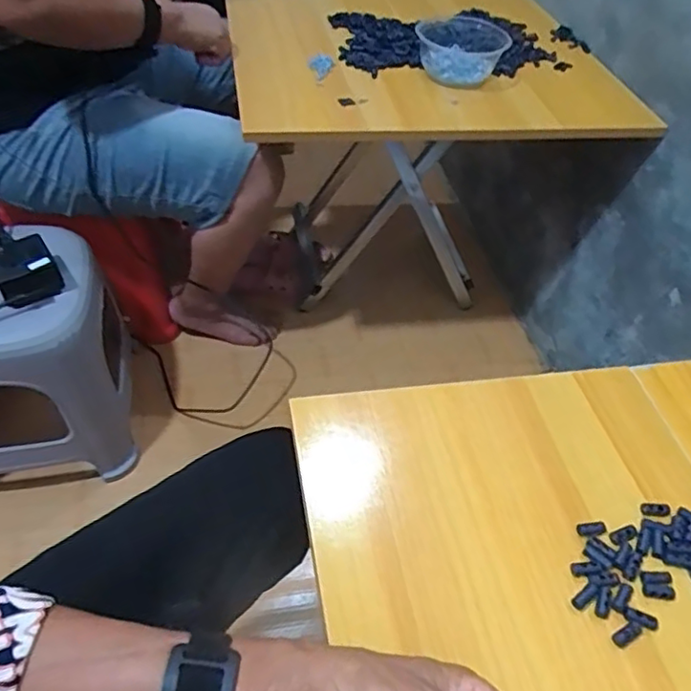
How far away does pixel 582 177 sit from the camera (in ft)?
3.828

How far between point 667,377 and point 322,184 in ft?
3.007

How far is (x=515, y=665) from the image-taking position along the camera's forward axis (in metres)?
0.359

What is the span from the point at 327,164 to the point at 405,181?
23.0 centimetres

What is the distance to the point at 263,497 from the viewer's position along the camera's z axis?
49.5cm

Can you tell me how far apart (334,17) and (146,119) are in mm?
392

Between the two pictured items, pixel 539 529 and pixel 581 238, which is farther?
pixel 581 238

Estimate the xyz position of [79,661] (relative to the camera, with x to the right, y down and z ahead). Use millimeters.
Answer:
(-134, 159, 304)

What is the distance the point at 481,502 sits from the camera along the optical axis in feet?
1.385

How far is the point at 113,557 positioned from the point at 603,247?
0.879 m

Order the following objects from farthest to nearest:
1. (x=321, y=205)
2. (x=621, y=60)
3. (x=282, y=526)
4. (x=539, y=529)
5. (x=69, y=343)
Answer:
(x=321, y=205) → (x=621, y=60) → (x=69, y=343) → (x=282, y=526) → (x=539, y=529)

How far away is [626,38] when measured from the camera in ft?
3.069

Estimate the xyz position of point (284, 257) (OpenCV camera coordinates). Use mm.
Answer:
(-129, -185, 1257)

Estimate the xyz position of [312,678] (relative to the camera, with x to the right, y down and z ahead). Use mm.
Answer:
(-17, 167, 306)

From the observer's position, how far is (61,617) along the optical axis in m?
0.318

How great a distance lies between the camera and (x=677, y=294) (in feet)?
2.831

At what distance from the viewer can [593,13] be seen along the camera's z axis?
1.004 m

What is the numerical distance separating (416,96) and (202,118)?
0.305 m

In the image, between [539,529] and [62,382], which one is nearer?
[539,529]

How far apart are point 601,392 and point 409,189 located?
2.202 feet

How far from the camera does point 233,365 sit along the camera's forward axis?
1108mm

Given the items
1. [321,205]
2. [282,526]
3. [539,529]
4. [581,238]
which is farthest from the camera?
[321,205]

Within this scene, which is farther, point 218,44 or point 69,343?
point 218,44
